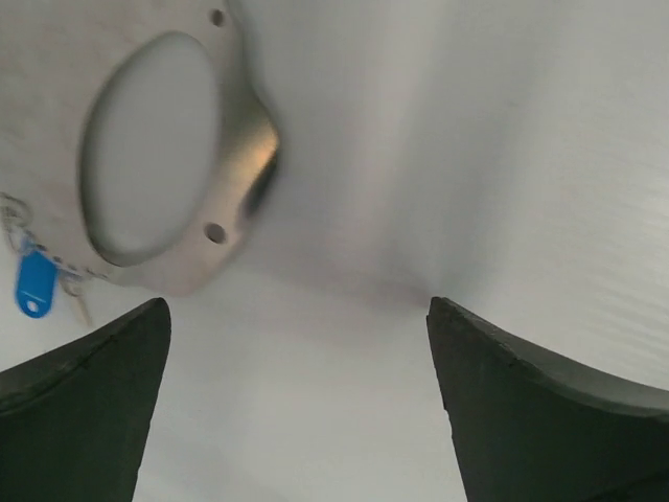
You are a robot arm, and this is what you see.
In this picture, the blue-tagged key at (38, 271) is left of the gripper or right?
left
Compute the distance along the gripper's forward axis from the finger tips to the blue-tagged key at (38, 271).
around 2.1 inches
